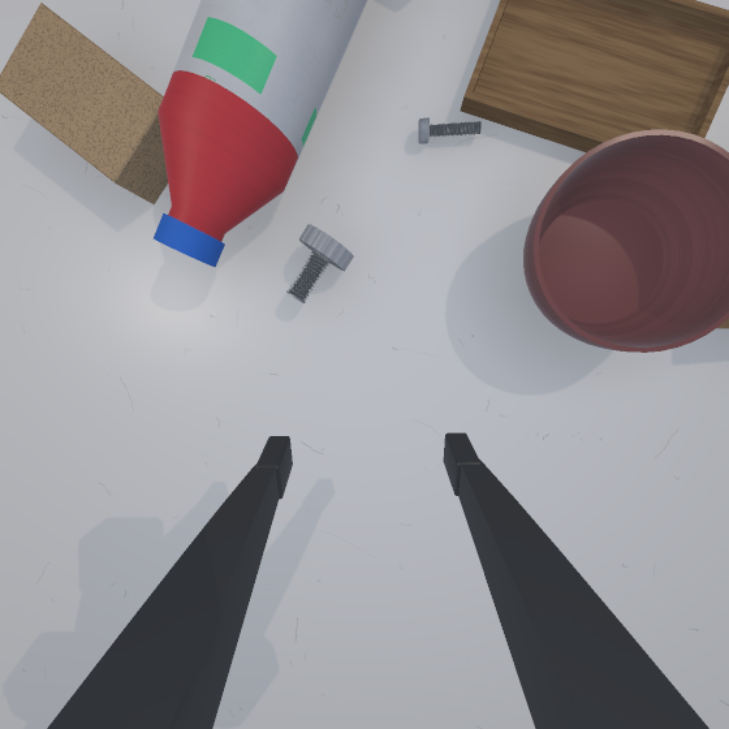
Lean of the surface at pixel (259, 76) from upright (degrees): 56 degrees
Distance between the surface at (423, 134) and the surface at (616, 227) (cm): 10.9 centimeters
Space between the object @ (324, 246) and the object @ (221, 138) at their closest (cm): 2.0 centimeters
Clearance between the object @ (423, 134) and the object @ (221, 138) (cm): 4.7 centimeters
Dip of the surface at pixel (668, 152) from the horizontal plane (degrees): 84 degrees
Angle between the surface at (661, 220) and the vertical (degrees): 37 degrees
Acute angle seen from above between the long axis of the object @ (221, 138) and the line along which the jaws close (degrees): 63 degrees
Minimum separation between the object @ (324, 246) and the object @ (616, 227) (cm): 8.3 centimeters
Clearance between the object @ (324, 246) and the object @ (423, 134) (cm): 6.9 centimeters
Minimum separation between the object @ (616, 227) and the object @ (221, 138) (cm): 11.4 centimeters
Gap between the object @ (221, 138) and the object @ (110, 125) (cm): 0.8 centimeters
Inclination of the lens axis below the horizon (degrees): 83 degrees
